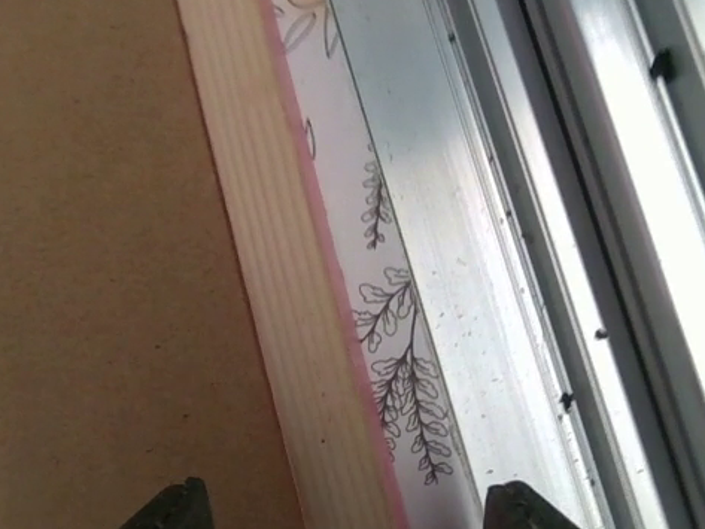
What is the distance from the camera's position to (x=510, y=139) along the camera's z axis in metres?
0.14

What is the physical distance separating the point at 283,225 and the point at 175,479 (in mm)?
53

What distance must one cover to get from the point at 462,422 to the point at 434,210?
4.3 centimetres

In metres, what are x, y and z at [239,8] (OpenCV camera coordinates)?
(-0.023, -0.051, 0.129)

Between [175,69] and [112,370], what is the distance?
61 millimetres

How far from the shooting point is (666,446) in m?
0.13

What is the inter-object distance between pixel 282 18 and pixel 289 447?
85 mm

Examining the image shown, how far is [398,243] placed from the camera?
12.3 cm

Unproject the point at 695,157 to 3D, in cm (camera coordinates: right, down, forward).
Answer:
(6.1, -1.9, 11.8)

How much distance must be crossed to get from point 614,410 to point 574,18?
7.8 centimetres

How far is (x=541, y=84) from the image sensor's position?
0.463ft

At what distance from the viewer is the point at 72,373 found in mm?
126

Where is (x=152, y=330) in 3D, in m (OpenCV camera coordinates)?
(-0.039, 0.013, 0.125)

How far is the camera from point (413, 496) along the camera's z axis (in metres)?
0.12

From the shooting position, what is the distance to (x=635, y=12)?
123 millimetres

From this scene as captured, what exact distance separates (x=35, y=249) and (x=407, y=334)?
77 mm

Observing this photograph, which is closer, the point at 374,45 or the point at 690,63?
the point at 690,63

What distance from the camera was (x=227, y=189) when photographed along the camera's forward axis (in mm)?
125

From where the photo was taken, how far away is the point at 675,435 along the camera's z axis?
0.13 meters

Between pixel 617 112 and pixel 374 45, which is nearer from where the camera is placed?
pixel 617 112
